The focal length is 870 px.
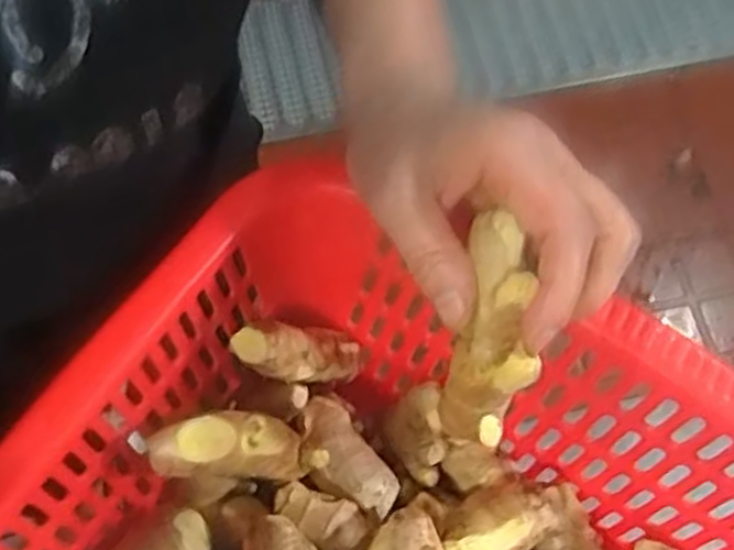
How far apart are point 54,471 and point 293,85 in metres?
0.32

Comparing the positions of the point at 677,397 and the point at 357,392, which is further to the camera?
the point at 357,392

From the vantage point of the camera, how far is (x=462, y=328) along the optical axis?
30.4cm

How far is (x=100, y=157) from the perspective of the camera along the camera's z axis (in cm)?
27.9

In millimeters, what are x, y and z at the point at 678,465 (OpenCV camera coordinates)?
(128, 79, 365)

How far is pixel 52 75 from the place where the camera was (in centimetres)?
25.2

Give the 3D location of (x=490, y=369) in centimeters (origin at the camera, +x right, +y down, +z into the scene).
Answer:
(4.2, 3.2, 29.9)

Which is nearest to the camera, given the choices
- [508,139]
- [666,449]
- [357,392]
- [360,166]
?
[508,139]

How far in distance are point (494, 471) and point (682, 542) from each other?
89 millimetres

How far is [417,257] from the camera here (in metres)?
0.31

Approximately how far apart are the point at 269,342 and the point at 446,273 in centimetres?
10.7

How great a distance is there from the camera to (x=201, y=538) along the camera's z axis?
0.36 metres

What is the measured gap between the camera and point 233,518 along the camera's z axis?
0.38 m

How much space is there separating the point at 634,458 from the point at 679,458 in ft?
0.07

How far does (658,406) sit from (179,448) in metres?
0.19

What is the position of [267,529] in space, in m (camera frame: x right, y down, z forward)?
(-0.042, 0.107, 0.357)

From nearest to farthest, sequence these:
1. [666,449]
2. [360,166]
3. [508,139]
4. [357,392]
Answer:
[508,139] → [360,166] → [666,449] → [357,392]

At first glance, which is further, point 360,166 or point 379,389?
point 379,389

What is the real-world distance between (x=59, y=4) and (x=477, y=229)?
0.15 m

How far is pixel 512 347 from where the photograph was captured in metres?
0.29

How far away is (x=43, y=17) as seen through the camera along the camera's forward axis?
0.24 meters

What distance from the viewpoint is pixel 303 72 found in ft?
1.80

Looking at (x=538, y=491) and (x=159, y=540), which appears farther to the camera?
(x=538, y=491)
